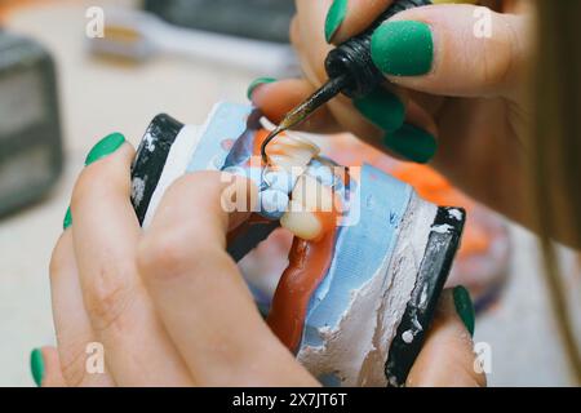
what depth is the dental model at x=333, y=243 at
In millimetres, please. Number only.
265
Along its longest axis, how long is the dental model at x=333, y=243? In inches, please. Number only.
3.1
